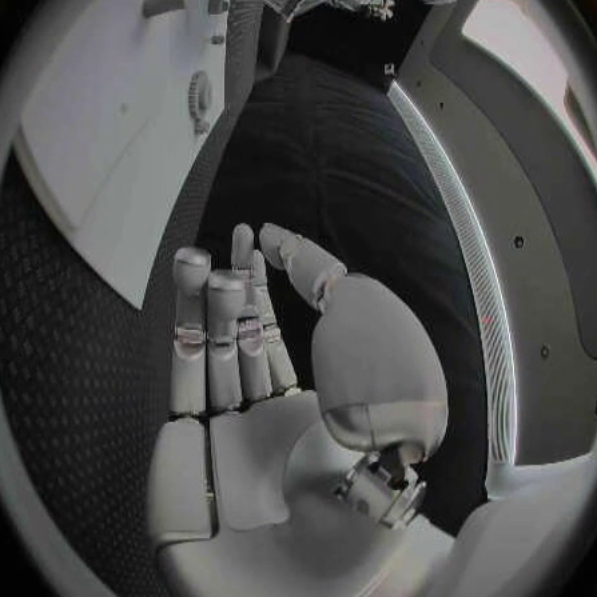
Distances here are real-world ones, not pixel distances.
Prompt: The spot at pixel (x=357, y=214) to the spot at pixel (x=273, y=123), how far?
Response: 81.8 centimeters

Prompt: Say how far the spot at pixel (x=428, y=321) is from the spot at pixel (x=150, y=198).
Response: 122.6 centimeters

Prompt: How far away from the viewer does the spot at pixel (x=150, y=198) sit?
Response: 14.8 centimeters

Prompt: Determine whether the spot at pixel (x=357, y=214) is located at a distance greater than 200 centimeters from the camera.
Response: no

